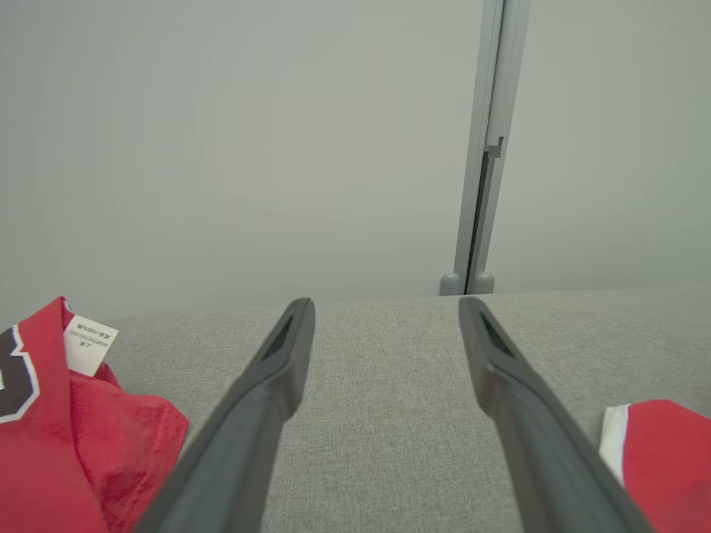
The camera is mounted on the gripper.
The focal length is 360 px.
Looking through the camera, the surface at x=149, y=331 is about three hundred seventy-six millimetres away.
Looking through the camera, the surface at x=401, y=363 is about two hundred ninety-four millimetres away.
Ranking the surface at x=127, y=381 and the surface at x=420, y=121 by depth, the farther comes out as the surface at x=420, y=121.
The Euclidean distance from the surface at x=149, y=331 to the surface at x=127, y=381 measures eighty-five millimetres.
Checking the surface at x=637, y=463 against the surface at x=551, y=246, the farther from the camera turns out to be the surface at x=551, y=246.
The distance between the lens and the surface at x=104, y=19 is five hundred forty-eight millimetres.
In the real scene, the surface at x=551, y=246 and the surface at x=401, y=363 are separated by five hundred seventy-seven millimetres, point to point.
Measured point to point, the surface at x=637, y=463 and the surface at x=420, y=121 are five hundred sixty-eight millimetres apart.
